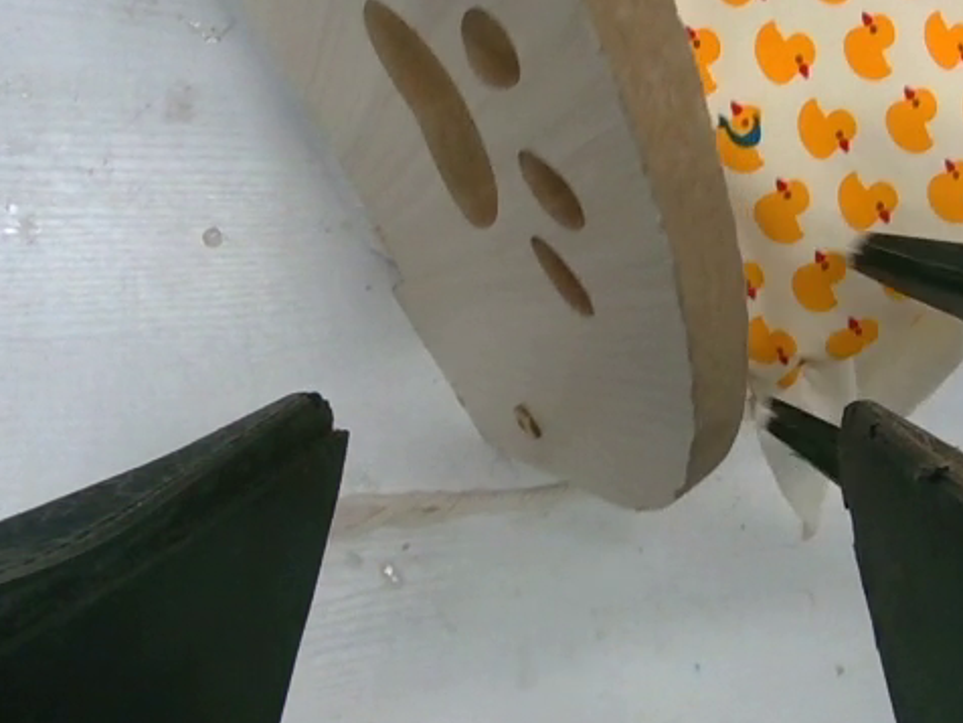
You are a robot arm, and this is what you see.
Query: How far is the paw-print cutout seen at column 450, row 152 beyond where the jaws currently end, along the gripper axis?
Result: The forward distance from the fingertips along the gripper's axis to the paw-print cutout seen at column 450, row 152 is 6.7cm.
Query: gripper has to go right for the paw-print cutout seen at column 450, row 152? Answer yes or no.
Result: No.
